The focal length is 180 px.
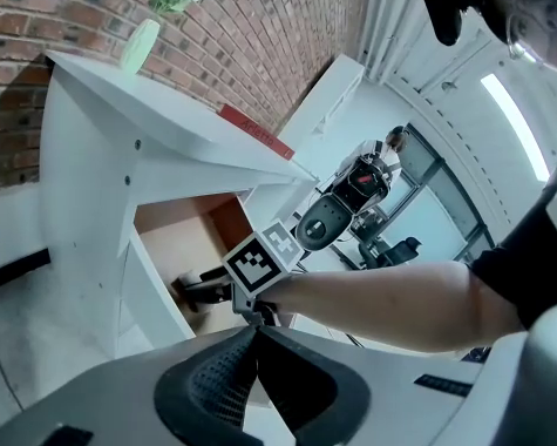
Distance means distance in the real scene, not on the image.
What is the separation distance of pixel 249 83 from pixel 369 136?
238.7 cm

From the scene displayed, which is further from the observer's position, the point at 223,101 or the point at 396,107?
the point at 396,107

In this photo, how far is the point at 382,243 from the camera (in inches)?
124.62

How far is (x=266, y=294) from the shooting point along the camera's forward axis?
10.01 inches

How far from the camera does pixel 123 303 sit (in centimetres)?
19.2

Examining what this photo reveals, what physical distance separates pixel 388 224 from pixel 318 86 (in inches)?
104.16

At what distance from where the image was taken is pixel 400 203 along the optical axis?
301.9 centimetres

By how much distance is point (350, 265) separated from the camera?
3.086 meters

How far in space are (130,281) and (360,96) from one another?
11.447 feet

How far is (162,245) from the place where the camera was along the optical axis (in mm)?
298

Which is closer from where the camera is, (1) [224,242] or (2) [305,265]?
(1) [224,242]

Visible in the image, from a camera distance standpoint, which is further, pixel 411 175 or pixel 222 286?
pixel 411 175

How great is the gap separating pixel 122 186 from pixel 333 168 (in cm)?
299.3

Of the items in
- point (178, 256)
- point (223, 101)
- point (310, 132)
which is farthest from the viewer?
point (310, 132)

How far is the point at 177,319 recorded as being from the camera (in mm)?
165

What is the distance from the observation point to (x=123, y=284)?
0.175 meters

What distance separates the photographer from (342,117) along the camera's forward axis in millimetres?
2613

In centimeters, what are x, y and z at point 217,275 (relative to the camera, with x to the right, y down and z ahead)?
(-9.5, 8.2, 25.7)

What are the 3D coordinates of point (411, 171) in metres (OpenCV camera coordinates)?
(2.407, -0.954, 2.866)

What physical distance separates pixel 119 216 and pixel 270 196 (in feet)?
2.724

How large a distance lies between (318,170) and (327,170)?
14.9cm

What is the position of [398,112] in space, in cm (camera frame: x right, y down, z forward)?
(196.1, -180.8, 243.0)

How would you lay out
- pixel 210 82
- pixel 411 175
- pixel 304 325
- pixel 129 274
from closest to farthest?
pixel 129 274
pixel 210 82
pixel 304 325
pixel 411 175
